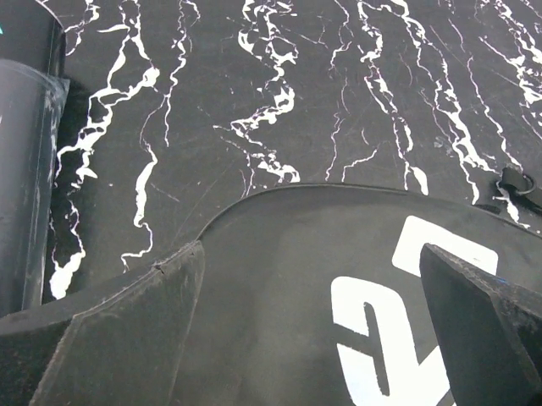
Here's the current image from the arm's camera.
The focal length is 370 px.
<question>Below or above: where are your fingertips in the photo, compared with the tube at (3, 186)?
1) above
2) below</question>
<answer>2</answer>
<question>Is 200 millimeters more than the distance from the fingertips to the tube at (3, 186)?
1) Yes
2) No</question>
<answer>1</answer>
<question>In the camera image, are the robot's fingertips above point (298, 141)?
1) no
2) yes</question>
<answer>1</answer>
